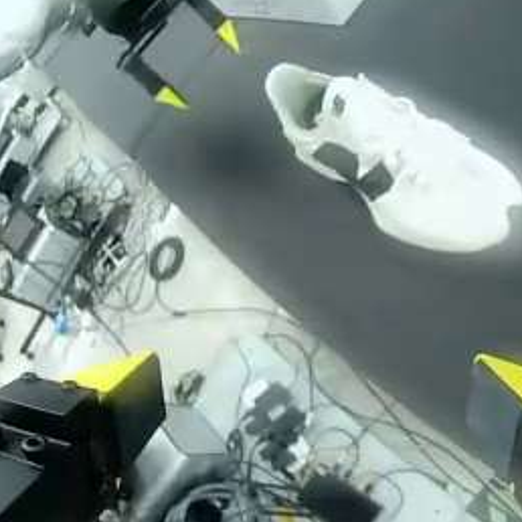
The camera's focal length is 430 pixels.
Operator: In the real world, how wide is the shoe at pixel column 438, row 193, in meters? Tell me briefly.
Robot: To fit around the shoe at pixel column 438, row 193, the fingers should spread 0.096 meters.
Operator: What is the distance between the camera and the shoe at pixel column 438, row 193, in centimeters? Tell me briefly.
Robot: The camera is separated from the shoe at pixel column 438, row 193 by 35.0 centimeters.
